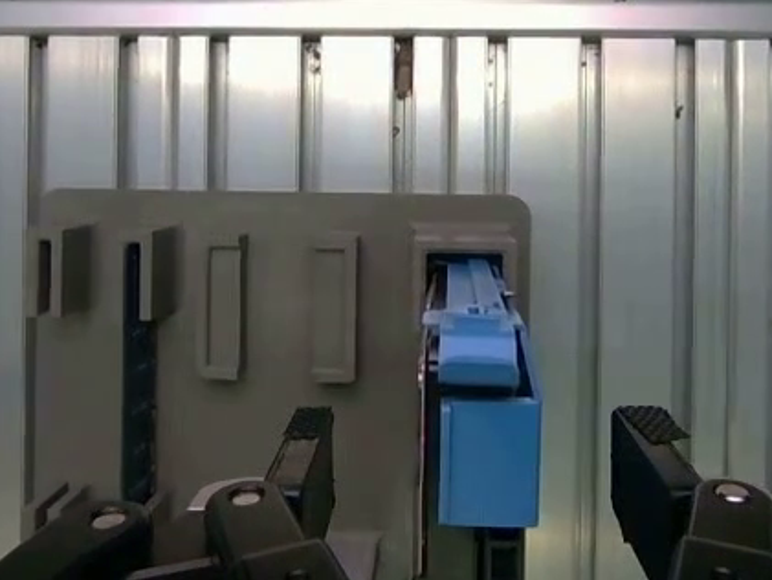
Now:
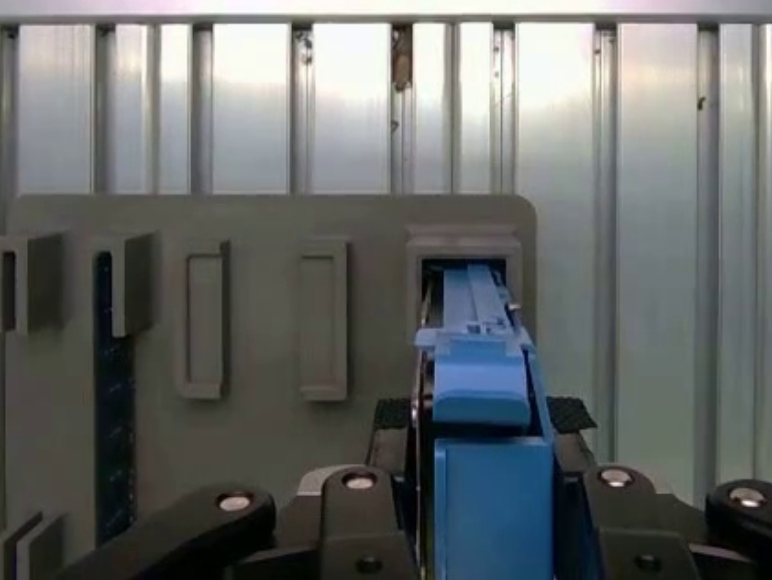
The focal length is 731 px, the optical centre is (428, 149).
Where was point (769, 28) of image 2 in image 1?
[741, 43]
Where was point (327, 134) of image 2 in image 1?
[333, 138]
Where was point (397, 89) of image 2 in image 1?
[398, 97]
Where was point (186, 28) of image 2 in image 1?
[203, 39]
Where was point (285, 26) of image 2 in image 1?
[295, 38]
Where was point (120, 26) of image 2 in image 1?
[142, 37]
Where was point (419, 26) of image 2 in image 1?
[419, 39]
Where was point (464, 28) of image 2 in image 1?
[461, 41]
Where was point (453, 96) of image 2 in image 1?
[451, 103]
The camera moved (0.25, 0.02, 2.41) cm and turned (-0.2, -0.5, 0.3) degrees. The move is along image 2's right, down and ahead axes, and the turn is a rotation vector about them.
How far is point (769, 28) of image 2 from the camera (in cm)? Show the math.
In image 1: (741, 43)
Lens distortion: small
With the camera's turn undone = (741, 43) rotated by (0.2, 0.5, -0.3) degrees = (748, 38)
Disparity in x = 748 − 769 = -21 px
Pixels from centre = 748 − 428 = 320 px
Depth = (focal length × move right − pixels from centre × move ahead) / disparity = (731 × 0.25 − 320 × 2.41) / (-21) = (182.75 − 771.2) / (-21) = -588.45 / (-21) = 28.0 cm
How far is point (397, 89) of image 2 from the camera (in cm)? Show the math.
In image 1: (398, 97)
Lens distortion: small
With the camera's turn undone = (398, 97) rotated by (0.2, 0.5, -0.3) degrees = (404, 95)
Disparity in x = 404 − 397 = 7 px, too small to triangulate
Estimated depth ≈ 29.0 cm
